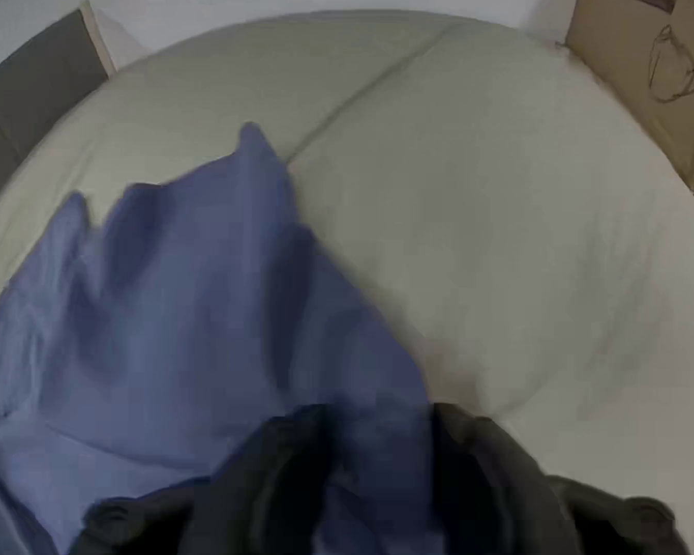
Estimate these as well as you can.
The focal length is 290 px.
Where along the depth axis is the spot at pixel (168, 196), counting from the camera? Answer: 21.4 centimeters
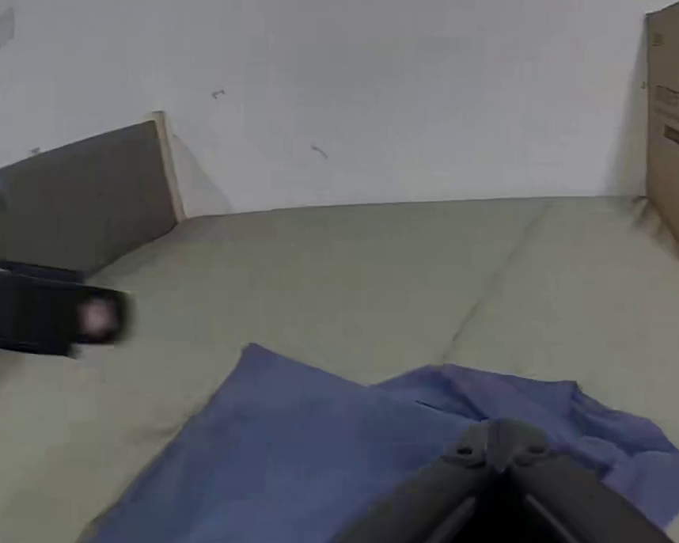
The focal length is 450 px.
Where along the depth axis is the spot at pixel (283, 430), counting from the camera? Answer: 50.6 centimeters
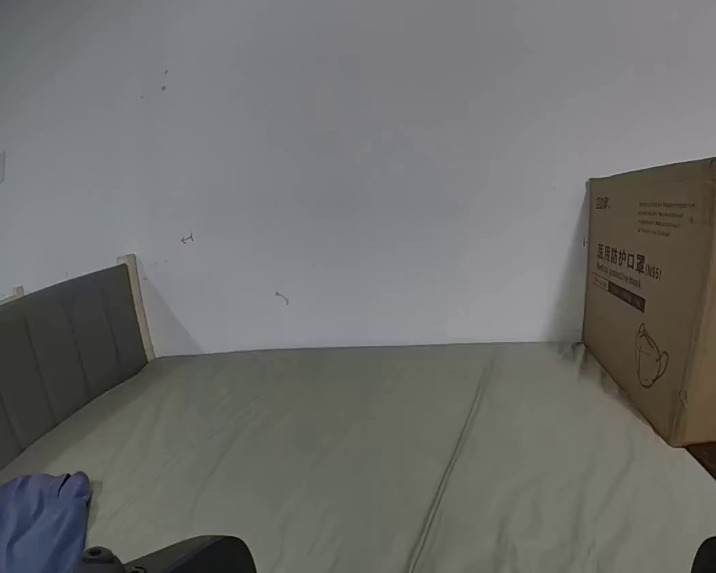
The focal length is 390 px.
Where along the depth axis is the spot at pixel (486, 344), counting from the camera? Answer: 108.2 centimeters
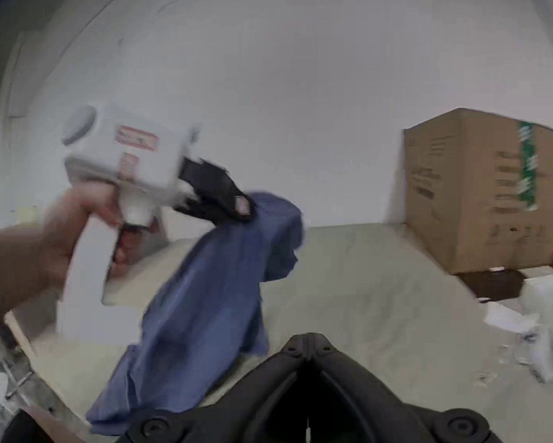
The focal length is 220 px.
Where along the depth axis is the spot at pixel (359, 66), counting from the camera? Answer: 94.1 centimeters
